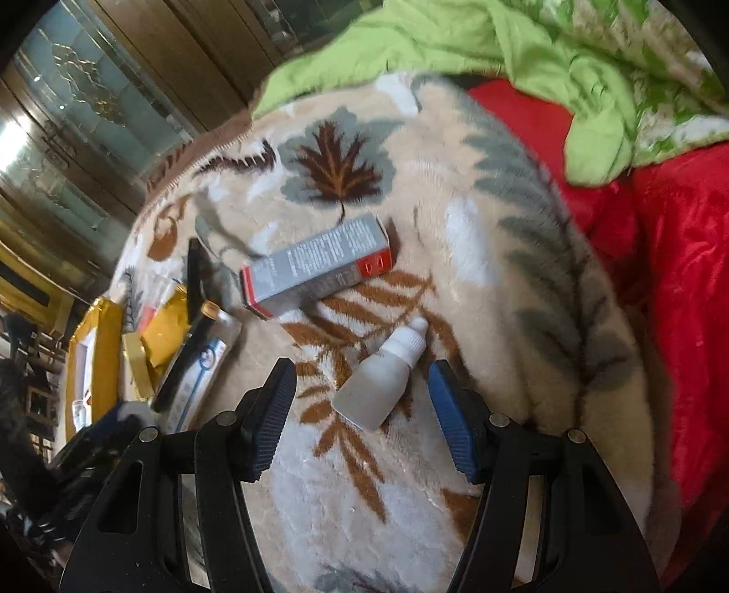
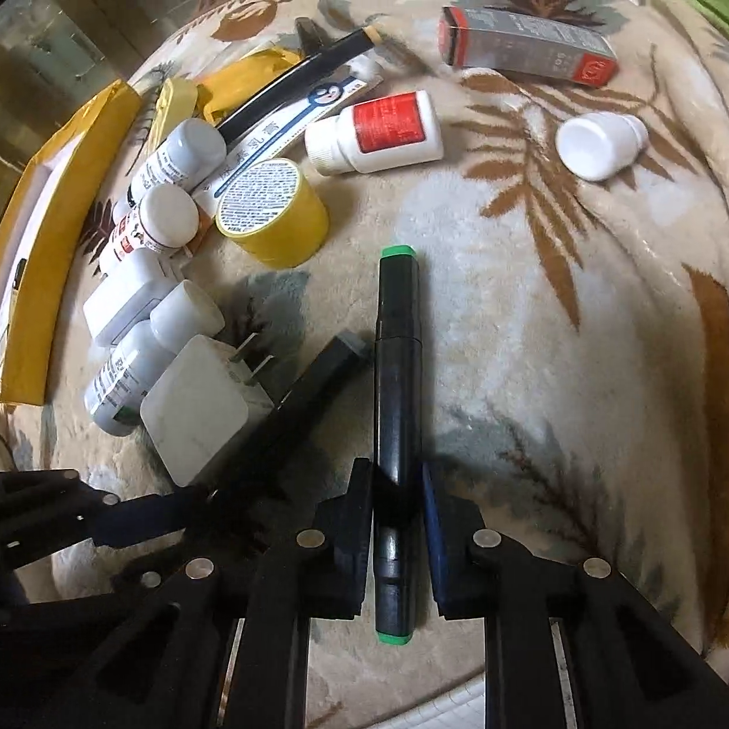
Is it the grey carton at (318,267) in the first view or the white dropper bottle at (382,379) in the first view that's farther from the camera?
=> the grey carton
